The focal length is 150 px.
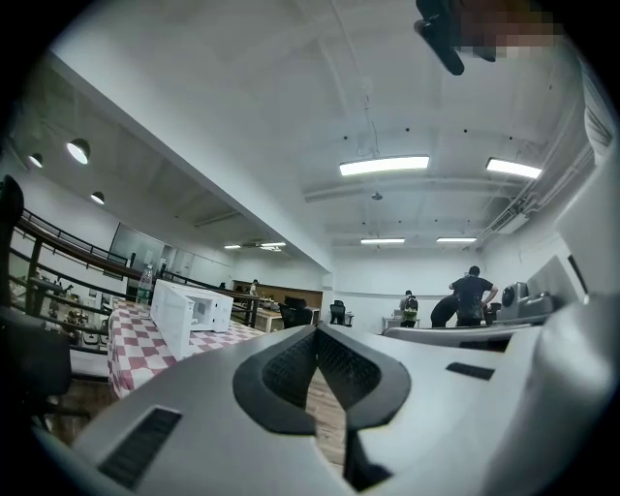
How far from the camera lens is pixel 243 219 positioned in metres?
4.514

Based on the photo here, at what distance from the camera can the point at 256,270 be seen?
610.9cm

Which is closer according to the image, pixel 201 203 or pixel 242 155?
pixel 242 155

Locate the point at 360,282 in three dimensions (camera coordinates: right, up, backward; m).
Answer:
(1.671, -1.097, -4.868)

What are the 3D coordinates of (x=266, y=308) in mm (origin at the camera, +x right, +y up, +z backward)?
(-920, -1170, -2775)

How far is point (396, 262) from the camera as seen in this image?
15.225ft

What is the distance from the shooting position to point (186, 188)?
3077 mm

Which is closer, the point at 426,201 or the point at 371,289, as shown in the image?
the point at 426,201

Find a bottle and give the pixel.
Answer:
[146,284]

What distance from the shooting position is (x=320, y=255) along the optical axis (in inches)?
173.04

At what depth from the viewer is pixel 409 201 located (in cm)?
306.5

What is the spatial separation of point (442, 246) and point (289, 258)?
5.882 m

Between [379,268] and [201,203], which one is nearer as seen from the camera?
[201,203]

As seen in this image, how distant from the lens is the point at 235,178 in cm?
172.4

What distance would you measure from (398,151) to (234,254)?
21.632 ft

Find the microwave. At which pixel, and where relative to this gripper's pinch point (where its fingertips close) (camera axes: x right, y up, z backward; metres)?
(189, 313), offset (-0.436, -0.165, -0.288)

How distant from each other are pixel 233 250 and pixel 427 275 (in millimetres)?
7578

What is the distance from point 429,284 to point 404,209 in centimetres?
269.1

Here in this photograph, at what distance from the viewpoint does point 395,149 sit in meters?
2.066
